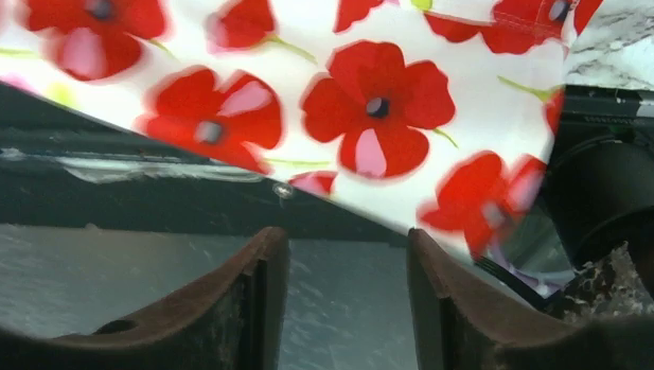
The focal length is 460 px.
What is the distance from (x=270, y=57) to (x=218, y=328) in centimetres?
15.6

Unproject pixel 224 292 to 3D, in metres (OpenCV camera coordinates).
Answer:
(-0.020, 0.021, 0.093)

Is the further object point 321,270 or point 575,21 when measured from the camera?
point 321,270

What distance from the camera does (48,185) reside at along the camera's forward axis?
0.30m

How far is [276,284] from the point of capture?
0.432 ft

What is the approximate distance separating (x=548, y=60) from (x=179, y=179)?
0.709 feet

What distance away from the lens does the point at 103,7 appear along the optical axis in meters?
0.21

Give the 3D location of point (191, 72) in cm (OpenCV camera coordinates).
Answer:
(-6.3, -5.3, 22.1)

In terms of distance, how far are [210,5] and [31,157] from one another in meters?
0.16

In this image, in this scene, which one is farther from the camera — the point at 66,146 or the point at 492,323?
the point at 66,146

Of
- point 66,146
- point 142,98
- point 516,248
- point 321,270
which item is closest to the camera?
point 142,98

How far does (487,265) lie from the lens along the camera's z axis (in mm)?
318

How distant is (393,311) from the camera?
0.37m

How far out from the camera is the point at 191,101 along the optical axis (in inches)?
9.01

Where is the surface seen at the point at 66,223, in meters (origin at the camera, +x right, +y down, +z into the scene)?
(-0.174, 0.026, 0.321)

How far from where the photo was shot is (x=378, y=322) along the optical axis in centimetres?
38.1

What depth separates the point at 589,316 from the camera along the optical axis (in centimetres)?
16.8

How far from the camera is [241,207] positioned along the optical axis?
300mm

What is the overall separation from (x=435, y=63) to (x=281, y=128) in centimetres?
8.1

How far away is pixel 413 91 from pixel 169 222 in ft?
0.62

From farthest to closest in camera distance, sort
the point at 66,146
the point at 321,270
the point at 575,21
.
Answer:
the point at 321,270
the point at 66,146
the point at 575,21

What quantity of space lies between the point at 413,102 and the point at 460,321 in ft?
0.52

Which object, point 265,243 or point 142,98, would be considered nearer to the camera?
point 265,243
